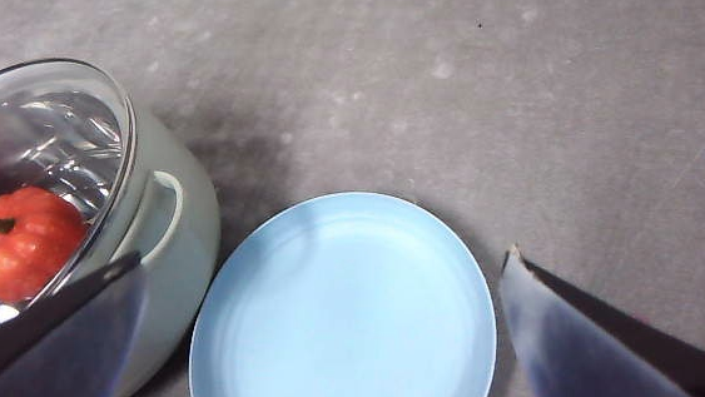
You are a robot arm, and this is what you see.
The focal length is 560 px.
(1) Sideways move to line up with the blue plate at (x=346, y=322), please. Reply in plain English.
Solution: 1.5 cm right, more or less.
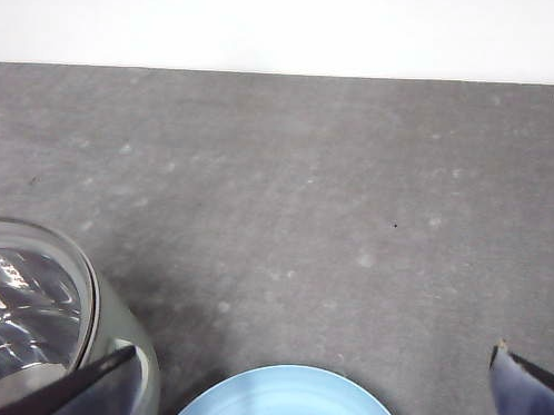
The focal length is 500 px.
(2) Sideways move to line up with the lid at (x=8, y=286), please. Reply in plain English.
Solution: 23.9 cm left, more or less.
